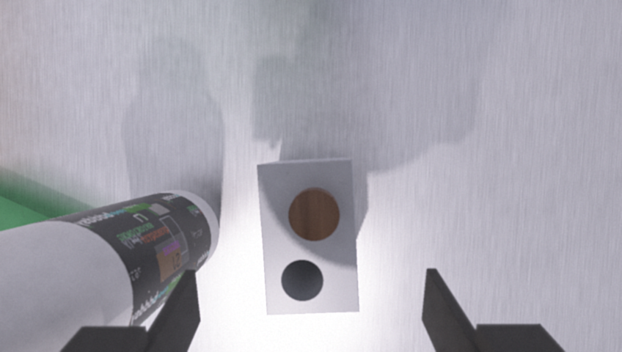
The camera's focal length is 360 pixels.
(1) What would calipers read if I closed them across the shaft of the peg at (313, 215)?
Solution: Roughly 19 millimetres.
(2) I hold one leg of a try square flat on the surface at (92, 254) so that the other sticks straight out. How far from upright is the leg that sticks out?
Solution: Roughly 90 degrees.
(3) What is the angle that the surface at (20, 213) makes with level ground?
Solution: Roughly 90 degrees.
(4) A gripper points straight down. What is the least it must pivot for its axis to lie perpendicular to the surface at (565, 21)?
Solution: Roughly 0 degrees.
